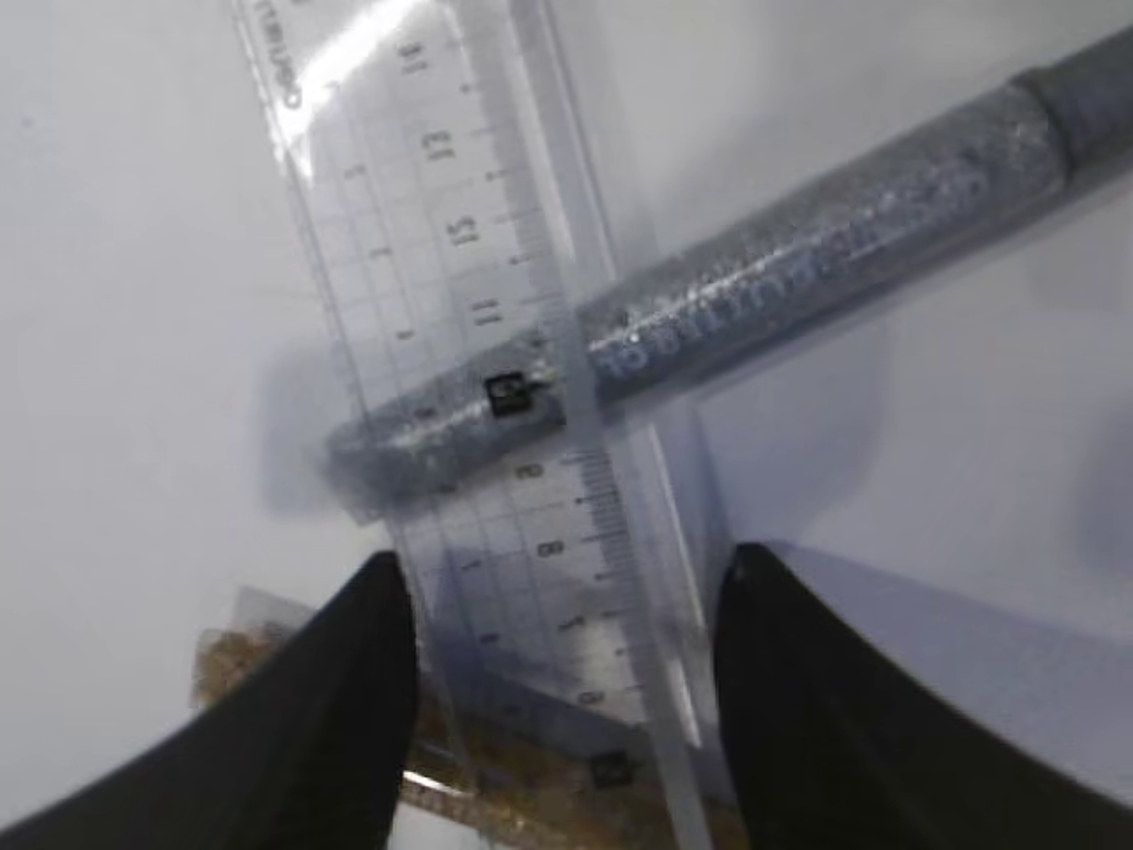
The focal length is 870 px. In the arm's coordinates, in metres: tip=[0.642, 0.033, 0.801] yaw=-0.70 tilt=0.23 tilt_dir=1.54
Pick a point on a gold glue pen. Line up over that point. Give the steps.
Gold glue pen: at (445, 764)
Where the gripper would land: (562, 574)
Error right in the image: about -0.015 m
Error up in the image: about -0.024 m
Image right, in the arm's axes = (cos(yaw), sin(yaw)) = (cos(-0.70), sin(-0.70)) = (0.765, -0.644)
Image up, in the arm's axes = (-sin(yaw), cos(yaw)) = (0.644, 0.765)
Move = error right * image right + error up * image up = -0.015 * (0.765, -0.644) + (-0.024) * (0.644, 0.765) = (-0.027, -0.009) m
Target = tip + move = (0.642, 0.033) + (-0.027, -0.009) = (0.615, 0.024) m
Length of the move = sqrt((-0.027)^2 + (-0.009)^2) = 0.028 m
Already lined up (within 0.02 m)? 0.028 >= 0.02, so no
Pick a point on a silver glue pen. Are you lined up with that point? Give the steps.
Silver glue pen: at (797, 248)
Where the gripper would land: (562, 574)
Error right in the image: about 0.028 m
Error up in the image: about 0.046 m
Image right, in the arm's axes = (cos(yaw), sin(yaw)) = (cos(-0.70), sin(-0.70)) = (0.765, -0.644)
Image up, in the arm's axes = (-sin(yaw), cos(yaw)) = (0.644, 0.765)
Move = error right * image right + error up * image up = 0.028 * (0.765, -0.644) + 0.046 * (0.644, 0.765) = (0.051, 0.017) m
Target = tip + move = (0.642, 0.033) + (0.051, 0.017) = (0.693, 0.050) m
Length of the move = sqrt(0.051^2 + 0.017^2) = 0.054 m
Lined up (within 0.02 m)? 0.054 >= 0.02, so no
